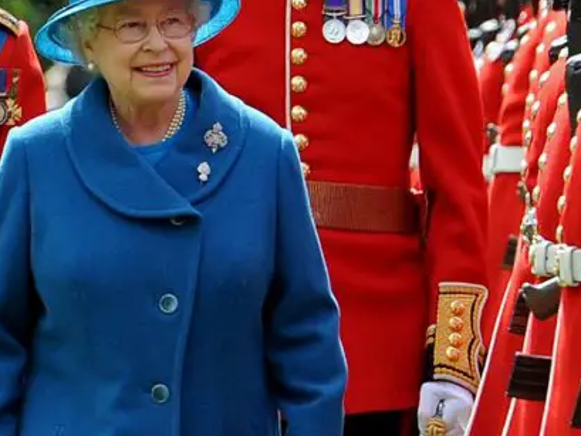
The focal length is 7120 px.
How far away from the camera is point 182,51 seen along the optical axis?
469 inches

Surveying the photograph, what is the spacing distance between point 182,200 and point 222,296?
6.9 inches

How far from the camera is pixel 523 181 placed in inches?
644

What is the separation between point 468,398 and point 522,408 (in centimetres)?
15

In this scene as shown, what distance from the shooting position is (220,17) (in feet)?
41.4

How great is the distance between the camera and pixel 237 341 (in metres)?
11.8

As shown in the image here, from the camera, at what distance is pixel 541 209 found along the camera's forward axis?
14.6 meters

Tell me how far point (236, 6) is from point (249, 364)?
89cm

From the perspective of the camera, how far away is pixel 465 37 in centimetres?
1489

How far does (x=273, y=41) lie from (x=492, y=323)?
2.29m

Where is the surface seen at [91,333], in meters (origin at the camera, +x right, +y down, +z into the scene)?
(-0.32, 0.19, 11.62)

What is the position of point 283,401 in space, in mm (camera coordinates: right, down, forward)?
(-12, 307, 11927)

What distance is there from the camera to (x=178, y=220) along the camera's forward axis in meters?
11.7

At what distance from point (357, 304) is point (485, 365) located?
1.66 metres

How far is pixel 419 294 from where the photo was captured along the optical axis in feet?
47.9

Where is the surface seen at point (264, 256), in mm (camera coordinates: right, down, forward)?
(-43, 64, 11849)

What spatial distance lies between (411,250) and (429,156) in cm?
32

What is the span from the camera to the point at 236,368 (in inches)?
465
